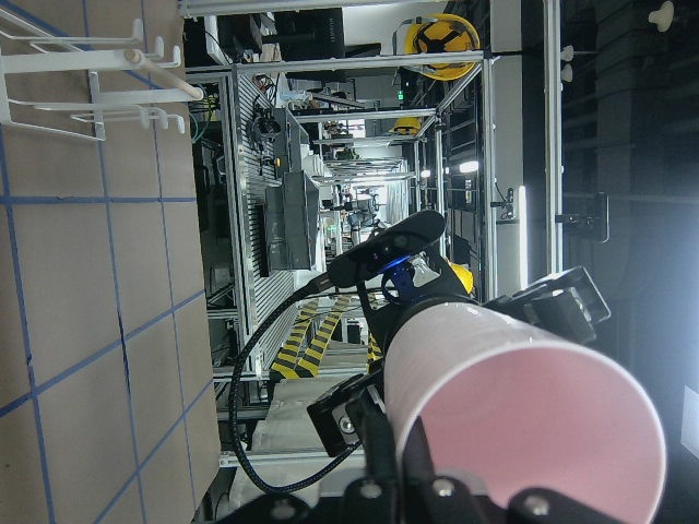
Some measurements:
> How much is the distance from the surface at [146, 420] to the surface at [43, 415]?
31.9cm
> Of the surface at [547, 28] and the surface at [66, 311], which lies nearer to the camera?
the surface at [66, 311]
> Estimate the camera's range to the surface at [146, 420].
95.2cm
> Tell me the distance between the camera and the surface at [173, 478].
106.4cm
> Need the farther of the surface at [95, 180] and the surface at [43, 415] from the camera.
the surface at [95, 180]
